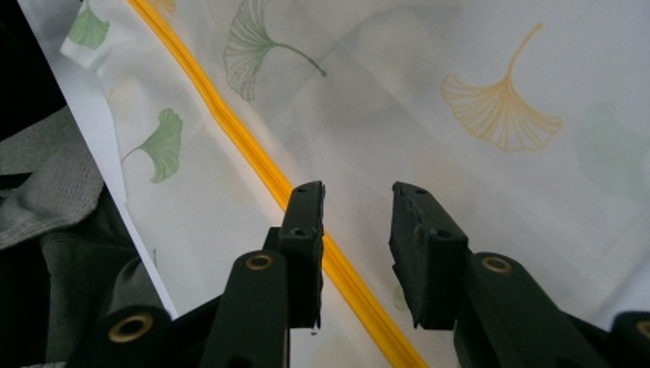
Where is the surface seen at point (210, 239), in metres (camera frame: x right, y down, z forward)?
(-0.065, 0.032, 0.189)

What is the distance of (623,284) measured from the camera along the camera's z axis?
0.443 ft

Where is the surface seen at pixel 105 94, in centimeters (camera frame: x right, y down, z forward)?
(-17.8, -7.3, 26.9)

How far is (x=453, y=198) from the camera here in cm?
16.7

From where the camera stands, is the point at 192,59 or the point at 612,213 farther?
the point at 192,59

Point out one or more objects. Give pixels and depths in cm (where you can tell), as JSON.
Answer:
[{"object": "zipper", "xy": [230, 128], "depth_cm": 20.5}, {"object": "mesh", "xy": [460, 75]}]

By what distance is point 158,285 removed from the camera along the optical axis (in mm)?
195

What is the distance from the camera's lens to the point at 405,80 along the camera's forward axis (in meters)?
0.18

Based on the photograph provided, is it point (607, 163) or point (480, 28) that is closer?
point (607, 163)

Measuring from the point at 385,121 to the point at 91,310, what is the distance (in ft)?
1.13

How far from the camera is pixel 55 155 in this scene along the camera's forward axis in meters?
0.44

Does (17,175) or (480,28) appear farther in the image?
(17,175)

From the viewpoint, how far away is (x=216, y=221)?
0.19 m

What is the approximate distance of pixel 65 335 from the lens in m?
0.30

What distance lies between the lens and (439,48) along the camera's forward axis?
178 mm

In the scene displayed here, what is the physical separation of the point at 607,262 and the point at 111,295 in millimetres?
410

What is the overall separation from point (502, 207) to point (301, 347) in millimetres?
117

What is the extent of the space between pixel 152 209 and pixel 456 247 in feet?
0.63
